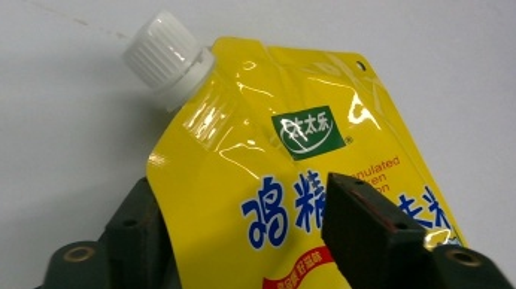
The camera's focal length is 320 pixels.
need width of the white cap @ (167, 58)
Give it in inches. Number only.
0.9

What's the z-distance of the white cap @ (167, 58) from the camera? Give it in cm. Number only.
9.7

